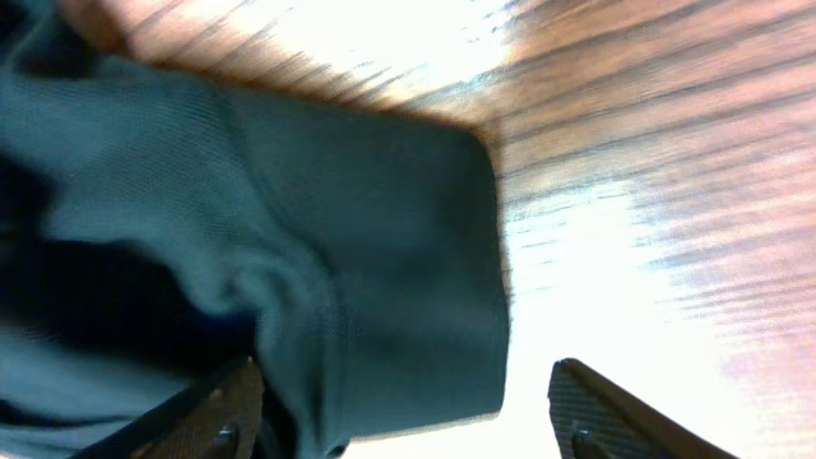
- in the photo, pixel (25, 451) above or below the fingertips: below
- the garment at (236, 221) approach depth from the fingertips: 45 millimeters
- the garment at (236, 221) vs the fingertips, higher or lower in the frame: higher
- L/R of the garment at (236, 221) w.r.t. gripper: left
